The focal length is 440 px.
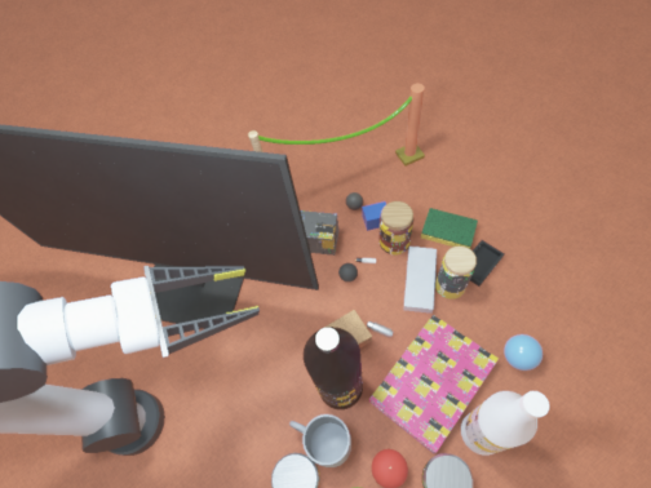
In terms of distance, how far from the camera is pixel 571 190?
104.6cm

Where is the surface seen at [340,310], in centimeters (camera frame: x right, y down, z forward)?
(3.2, 14.3, 94.9)

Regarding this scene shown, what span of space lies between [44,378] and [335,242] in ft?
2.098

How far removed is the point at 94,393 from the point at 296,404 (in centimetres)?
35.8

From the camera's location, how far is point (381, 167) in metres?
1.130

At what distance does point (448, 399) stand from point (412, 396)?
0.066 meters

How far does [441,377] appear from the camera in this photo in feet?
2.738

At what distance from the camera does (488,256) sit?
0.978 meters

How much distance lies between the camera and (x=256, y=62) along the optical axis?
137.0cm

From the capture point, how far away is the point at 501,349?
2.881 ft

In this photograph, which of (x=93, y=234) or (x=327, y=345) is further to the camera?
(x=93, y=234)

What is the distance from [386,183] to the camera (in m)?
1.103

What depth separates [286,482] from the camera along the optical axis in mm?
763

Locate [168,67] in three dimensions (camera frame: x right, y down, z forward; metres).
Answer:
(-0.486, -0.546, 1.396)

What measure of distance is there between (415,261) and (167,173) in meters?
0.563
